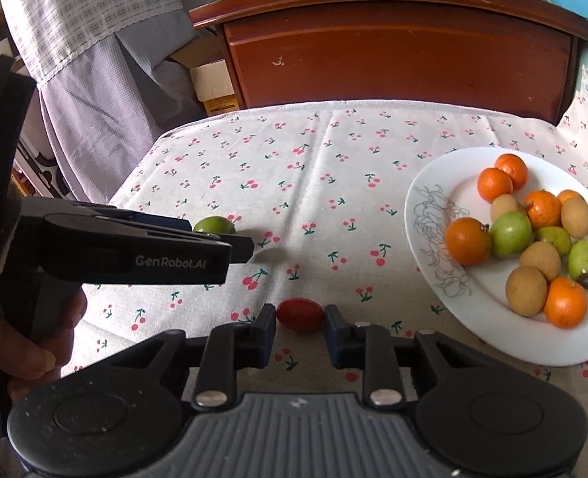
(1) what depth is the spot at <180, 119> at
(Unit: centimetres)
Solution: ~52.4 centimetres.
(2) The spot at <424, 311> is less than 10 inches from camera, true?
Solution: Yes.
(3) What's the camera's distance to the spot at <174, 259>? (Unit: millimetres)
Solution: ~105 millimetres.
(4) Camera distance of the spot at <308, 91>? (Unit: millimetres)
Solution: ~336 millimetres.
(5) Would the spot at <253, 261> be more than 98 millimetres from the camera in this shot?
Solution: Yes.
